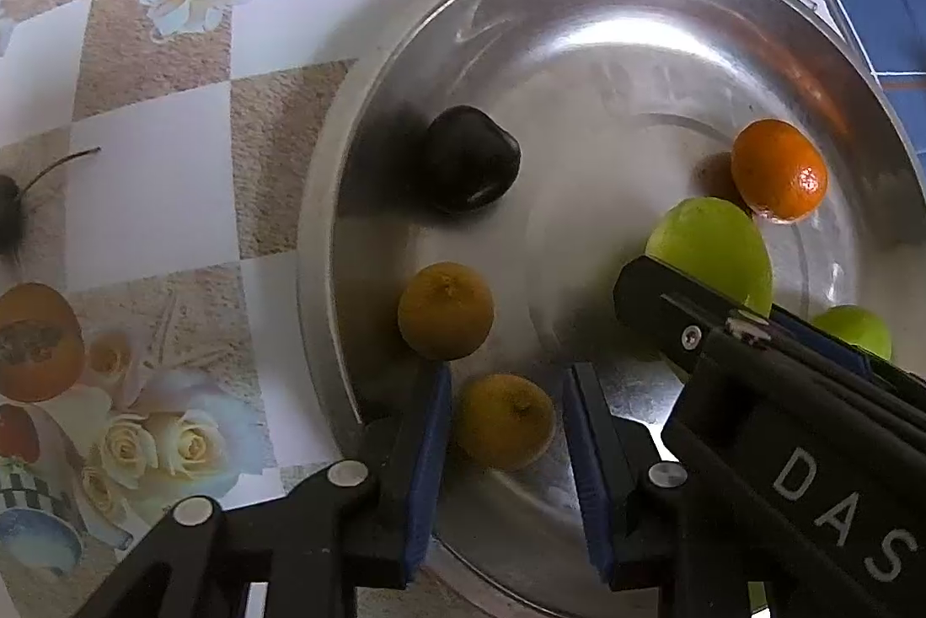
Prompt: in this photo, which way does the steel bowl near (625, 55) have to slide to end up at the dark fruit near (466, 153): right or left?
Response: Left

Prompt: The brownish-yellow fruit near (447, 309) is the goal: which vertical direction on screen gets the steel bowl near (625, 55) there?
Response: Down

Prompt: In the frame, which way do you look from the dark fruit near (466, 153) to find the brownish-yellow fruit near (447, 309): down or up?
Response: Down

